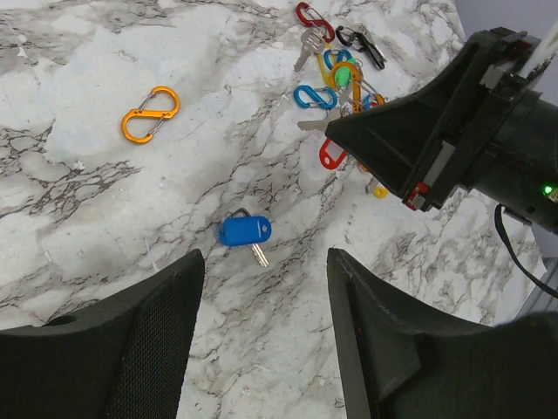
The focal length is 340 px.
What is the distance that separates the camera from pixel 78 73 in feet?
0.739

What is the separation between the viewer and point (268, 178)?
297 millimetres

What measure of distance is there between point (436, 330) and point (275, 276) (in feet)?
0.757

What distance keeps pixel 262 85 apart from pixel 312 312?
0.680 feet

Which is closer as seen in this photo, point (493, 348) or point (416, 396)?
point (493, 348)

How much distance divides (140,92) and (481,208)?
1.541 ft

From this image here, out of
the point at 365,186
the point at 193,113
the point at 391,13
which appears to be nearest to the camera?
the point at 193,113

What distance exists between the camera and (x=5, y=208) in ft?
0.639

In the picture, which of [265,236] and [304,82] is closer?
[265,236]

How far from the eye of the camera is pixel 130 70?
244mm

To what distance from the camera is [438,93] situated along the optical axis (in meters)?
0.190

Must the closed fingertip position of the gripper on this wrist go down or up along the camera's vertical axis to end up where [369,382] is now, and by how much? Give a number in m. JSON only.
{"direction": "down", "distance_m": 0.022}

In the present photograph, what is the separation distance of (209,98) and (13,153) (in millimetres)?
138

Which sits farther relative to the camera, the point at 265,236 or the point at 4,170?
the point at 265,236

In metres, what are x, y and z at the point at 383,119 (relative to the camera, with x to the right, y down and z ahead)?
(0.067, -0.063, 0.225)

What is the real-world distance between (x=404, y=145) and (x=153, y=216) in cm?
17.6

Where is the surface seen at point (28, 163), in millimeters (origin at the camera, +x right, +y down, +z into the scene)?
(-153, -30, 203)

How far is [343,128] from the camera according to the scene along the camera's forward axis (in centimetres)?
25.1

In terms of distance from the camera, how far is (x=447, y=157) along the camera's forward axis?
188 millimetres

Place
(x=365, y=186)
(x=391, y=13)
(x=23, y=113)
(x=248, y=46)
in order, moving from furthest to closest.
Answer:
(x=391, y=13) > (x=365, y=186) > (x=248, y=46) > (x=23, y=113)

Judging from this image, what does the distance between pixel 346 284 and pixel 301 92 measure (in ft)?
0.866

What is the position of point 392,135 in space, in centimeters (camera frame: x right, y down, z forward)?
(7.3, -5.2, 22.5)

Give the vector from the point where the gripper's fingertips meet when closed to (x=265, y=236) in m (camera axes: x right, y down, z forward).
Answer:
(-0.007, 0.000, 0.133)

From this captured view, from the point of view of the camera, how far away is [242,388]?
0.850 ft

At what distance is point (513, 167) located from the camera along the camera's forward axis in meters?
0.173

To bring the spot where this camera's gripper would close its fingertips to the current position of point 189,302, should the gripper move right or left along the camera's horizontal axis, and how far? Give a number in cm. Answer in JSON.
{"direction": "left", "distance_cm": 2.5}

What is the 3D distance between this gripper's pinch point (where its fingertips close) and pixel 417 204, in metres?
0.111
